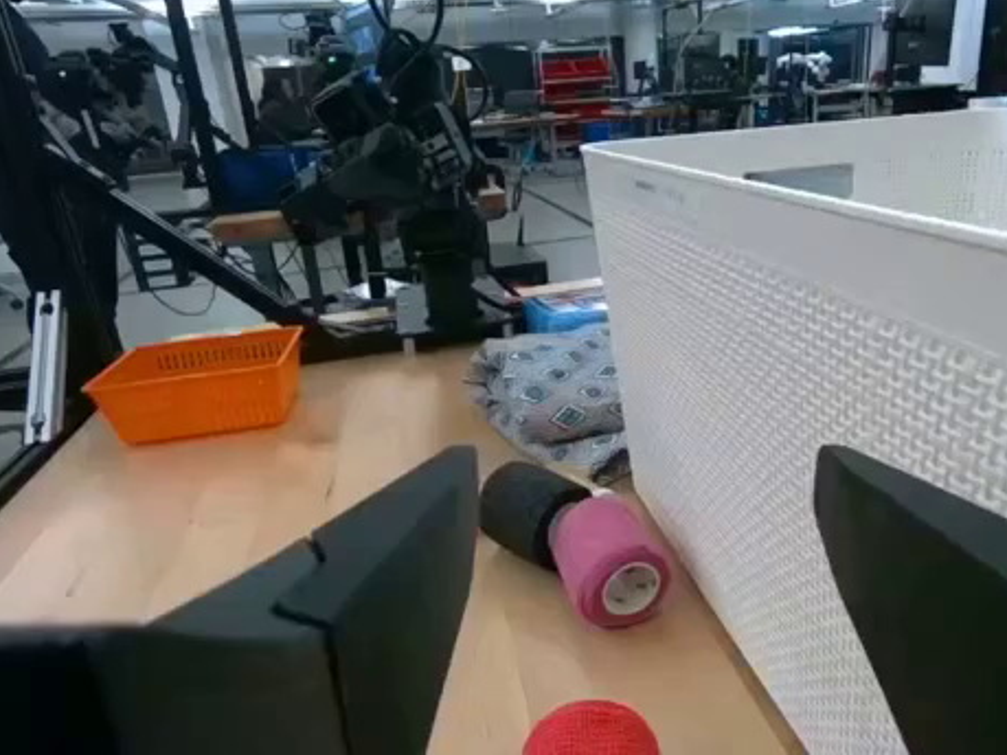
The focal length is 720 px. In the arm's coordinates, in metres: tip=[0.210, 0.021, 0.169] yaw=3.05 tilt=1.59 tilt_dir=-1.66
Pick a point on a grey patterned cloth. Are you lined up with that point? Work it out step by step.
Grey patterned cloth: pixel (540, 378)
Spot straight below the gripper: below the picture
Error right in the picture ≈ -0.059 m
Error up in the picture ≈ 0.384 m
Picture right, in the arm's axes = (cos(yaw), sin(yaw)) = (cos(3.05), sin(3.05)) = (-0.996, 0.091)
Picture up, in the arm's axes = (-sin(yaw), cos(yaw)) = (-0.091, -0.996)
Move = error right × picture right + error up × picture up = -0.059 × (-0.996, 0.091) + 0.384 × (-0.091, -0.996) = (0.024, -0.388) m
Target = tip + move = (0.210, 0.021) + (0.024, -0.388) = (0.234, -0.367) m
Length of the move = √(0.024² + (-0.388)²) = 0.389 m
Lined up (within 0.02 m)? 0.389 ≥ 0.02, so no
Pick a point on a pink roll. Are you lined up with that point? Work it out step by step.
Pink roll: pixel (615, 567)
Spot straight below the gripper: below the picture
Error right in the picture ≈ -0.013 m
Error up in the picture ≈ 0.188 m
Picture right, in the arm's axes = (cos(yaw), sin(yaw)) = (cos(3.05), sin(3.05)) = (-0.996, 0.091)
Picture up, in the arm's axes = (-sin(yaw), cos(yaw)) = (-0.091, -0.996)
Move = error right × picture right + error up × picture up = -0.013 × (-0.996, 0.091) + 0.188 × (-0.091, -0.996) = (-0.004, -0.188) m
Target = tip + move = (0.210, 0.021) + (-0.004, -0.188) = (0.206, -0.167) m
Length of the move = √((-0.004)² + (-0.188)²) = 0.188 m
Lined up (within 0.02 m)? 0.188 ≥ 0.02, so no
